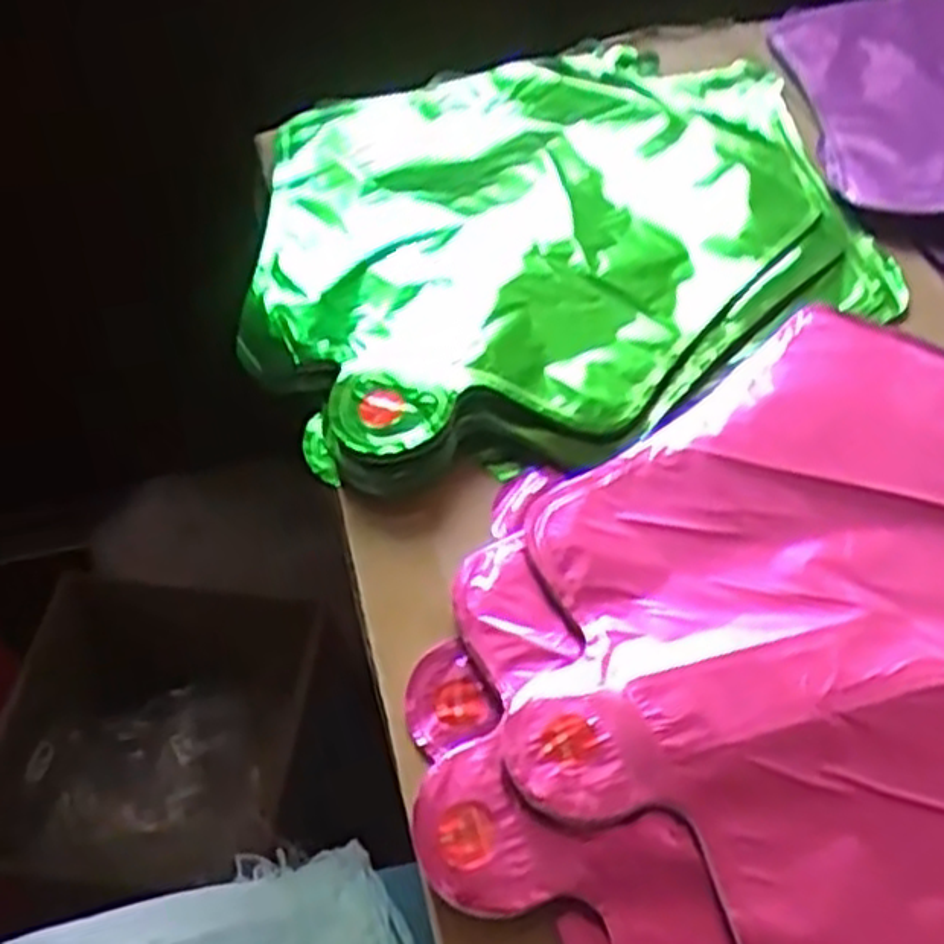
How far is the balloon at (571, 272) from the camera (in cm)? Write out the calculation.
Opposite edges: (239, 361), (852, 222)
True size: about 27.0 cm
Size in pixels = sqrt((852 - 239)^2 + (361 - 222)^2) = 629 px
Focal length: about 980 px
Distance from the camera = focal length * true size / size in pixels = 980 * 27.0 / 629 = 42.1 cm
